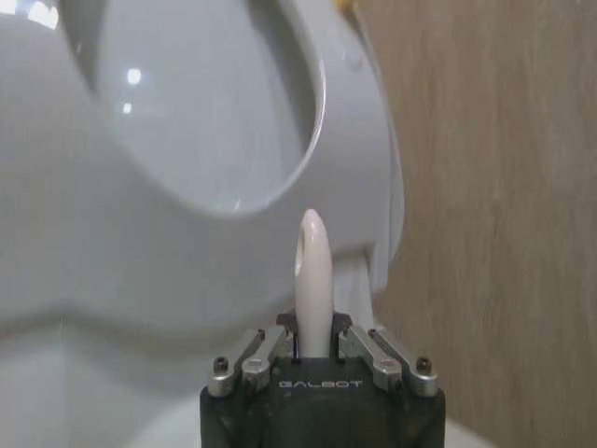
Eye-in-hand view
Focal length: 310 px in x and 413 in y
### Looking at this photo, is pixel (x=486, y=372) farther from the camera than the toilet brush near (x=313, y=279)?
Yes.

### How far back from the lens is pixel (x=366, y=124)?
I'd estimate 11.7 inches.

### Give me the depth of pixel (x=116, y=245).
About 7.0 inches from the camera.

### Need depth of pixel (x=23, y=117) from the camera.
It's roughly 5.8 inches from the lens.

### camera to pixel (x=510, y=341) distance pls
Maybe 20.3 inches.

